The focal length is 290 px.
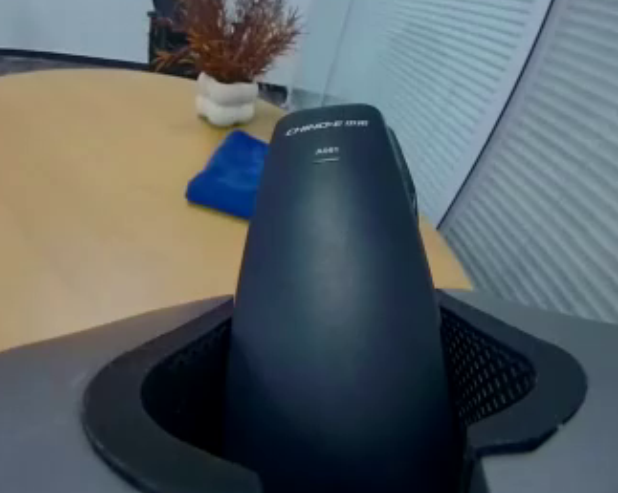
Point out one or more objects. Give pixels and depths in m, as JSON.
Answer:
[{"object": "blue cloth", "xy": [230, 174], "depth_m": 0.324}, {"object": "telephone", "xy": [335, 295], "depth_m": 0.080}]

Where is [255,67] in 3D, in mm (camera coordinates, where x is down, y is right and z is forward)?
(-274, -90, 389)

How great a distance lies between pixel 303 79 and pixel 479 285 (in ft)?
6.056

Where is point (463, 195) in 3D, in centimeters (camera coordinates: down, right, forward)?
(-8.5, 29.9, 50.9)

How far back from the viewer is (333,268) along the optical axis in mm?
82

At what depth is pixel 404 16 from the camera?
0.621 metres

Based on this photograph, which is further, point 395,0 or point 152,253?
point 395,0

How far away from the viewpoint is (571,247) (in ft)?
1.057

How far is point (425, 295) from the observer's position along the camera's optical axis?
8.1cm

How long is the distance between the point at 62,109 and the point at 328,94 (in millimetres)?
1166

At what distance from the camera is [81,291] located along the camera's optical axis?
0.216 m

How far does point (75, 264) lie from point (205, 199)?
143 millimetres

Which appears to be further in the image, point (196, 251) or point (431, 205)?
point (431, 205)

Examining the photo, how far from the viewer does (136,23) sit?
5.721 ft

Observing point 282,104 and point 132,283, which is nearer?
point 132,283

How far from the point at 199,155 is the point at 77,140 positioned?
18.2 centimetres

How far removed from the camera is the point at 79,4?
1.507 metres

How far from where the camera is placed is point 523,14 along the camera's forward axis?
297 millimetres
